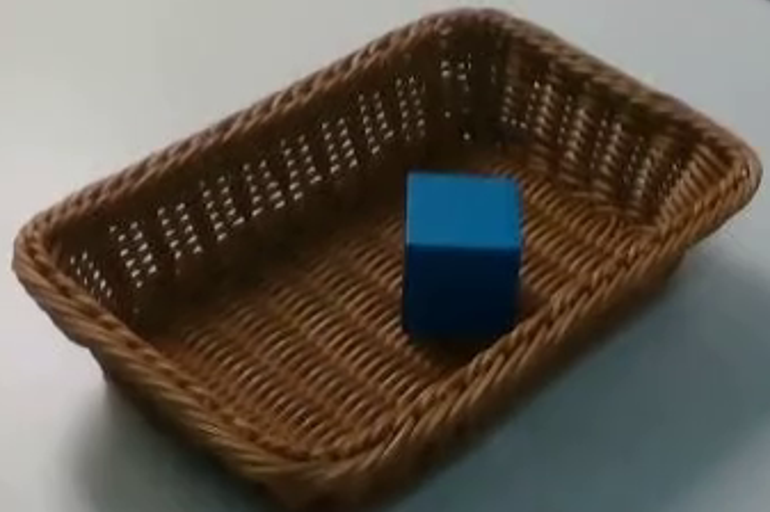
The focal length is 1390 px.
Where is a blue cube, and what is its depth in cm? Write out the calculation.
Position in the image: (462, 220)
Edge pixels: (459, 340), (465, 178)
Size in the image = sqrt((465 - 459)^2 + (340 - 178)^2) = 162 px
Physical size ≈ 7.1 cm
Depth = focal length * physical size / size in the image = 1390 * 7.1 / 162 = 60.9 cm
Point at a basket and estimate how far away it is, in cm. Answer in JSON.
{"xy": [222, 273], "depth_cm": 64.1}
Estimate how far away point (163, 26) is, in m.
0.80
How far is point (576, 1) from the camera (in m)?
0.85
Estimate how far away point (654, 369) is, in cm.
63.0
